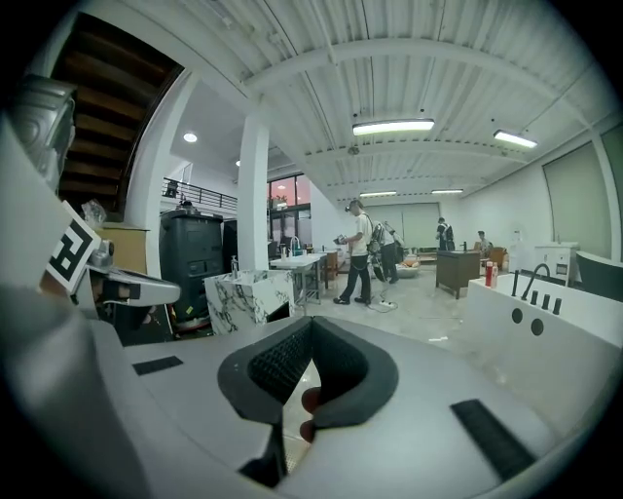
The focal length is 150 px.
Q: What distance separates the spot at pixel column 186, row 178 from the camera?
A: 4.62m
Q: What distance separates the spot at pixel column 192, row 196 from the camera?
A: 4.77m
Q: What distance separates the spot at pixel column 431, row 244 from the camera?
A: 4.84m
